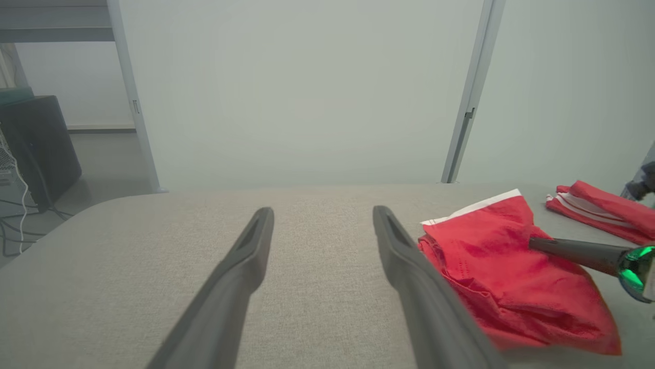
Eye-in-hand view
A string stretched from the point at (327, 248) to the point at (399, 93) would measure 622mm.
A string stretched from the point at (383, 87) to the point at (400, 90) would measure 57mm.
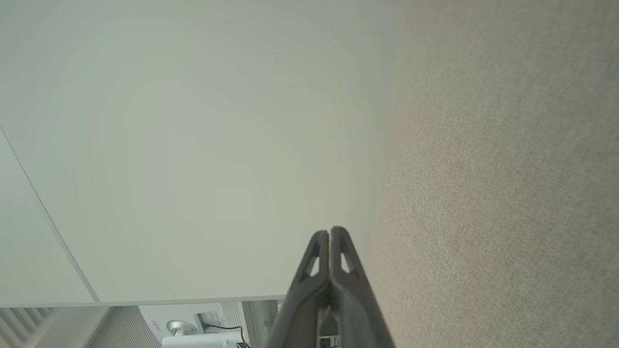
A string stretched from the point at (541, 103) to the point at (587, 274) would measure 89mm.
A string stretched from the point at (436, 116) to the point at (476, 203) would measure 100mm.
